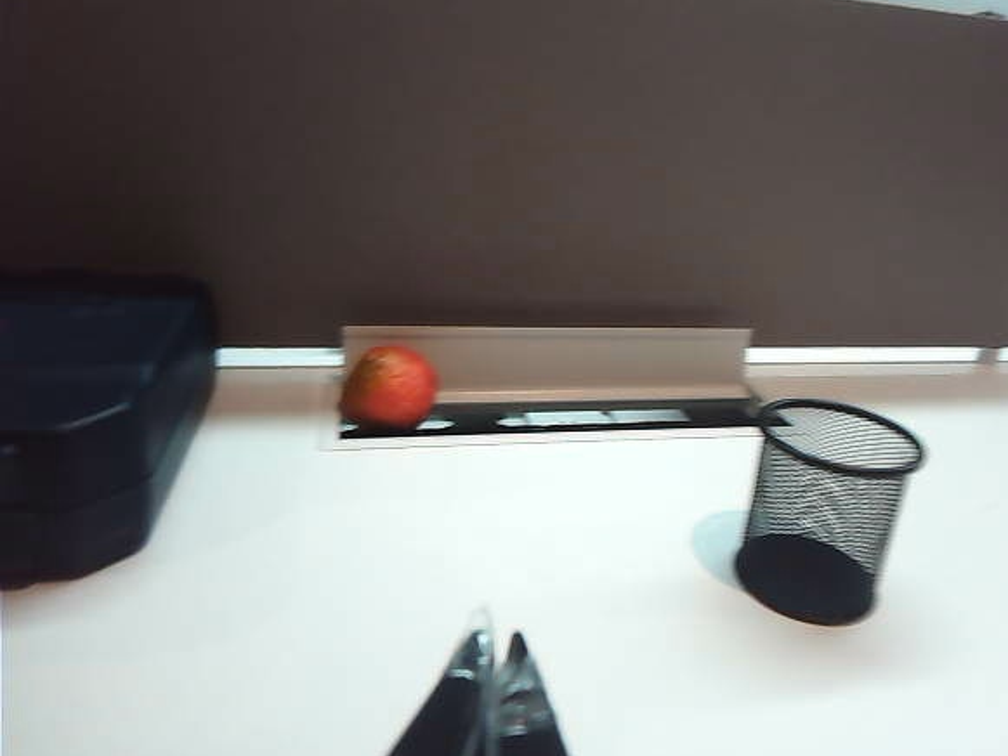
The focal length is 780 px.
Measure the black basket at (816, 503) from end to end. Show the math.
Real size ≈ 13.0 cm
Edge pixels: (781, 613), (851, 406)
Apparent size = √((851 − 781)² + (613 − 406)²) = 219 px
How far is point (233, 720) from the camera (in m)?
0.34
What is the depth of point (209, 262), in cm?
62.9
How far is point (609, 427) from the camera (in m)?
0.65
